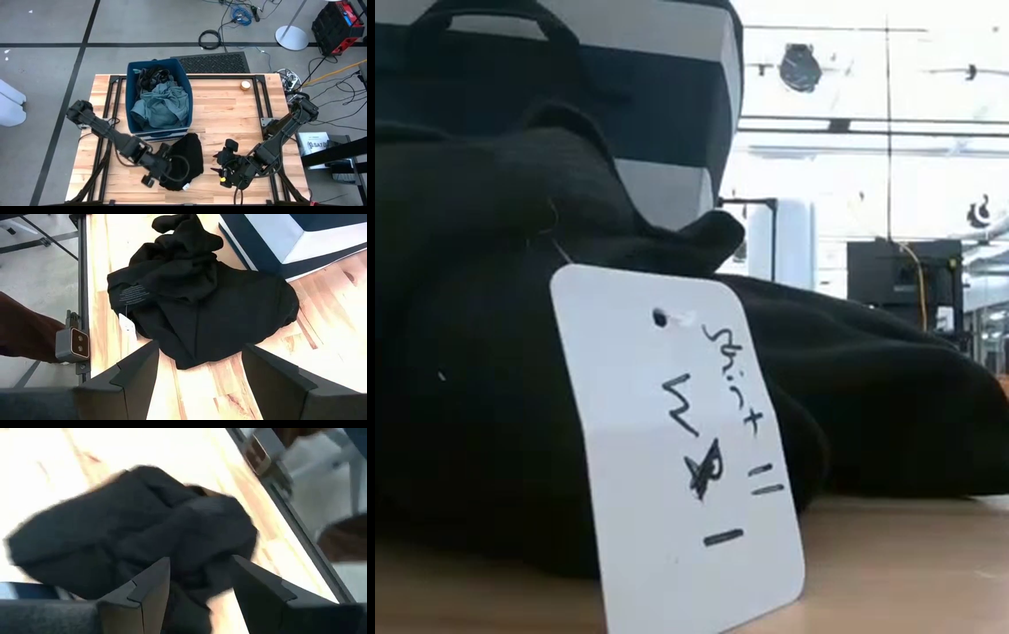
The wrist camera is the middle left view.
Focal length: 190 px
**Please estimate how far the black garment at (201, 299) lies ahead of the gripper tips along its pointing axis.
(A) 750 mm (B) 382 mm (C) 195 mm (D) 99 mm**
C

